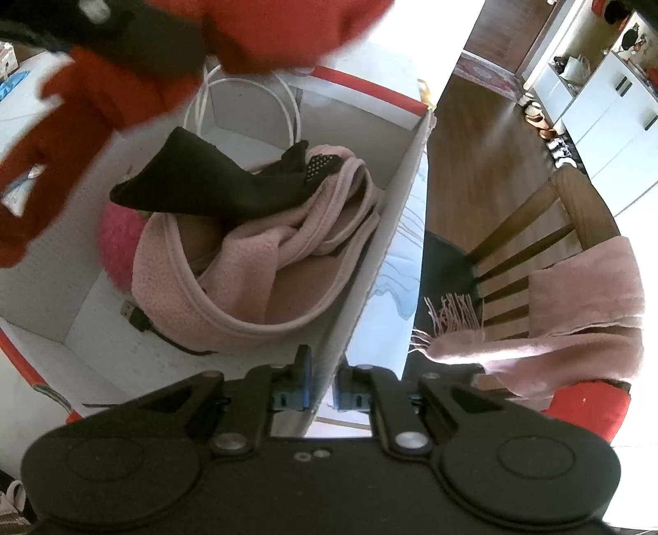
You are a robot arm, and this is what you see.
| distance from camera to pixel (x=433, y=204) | 4 ft. |
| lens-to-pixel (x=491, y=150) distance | 5 ft. |
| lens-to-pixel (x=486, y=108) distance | 5 ft. |
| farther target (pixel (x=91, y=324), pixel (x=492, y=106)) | Pixel (x=492, y=106). |
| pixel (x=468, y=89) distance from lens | 6 ft. |
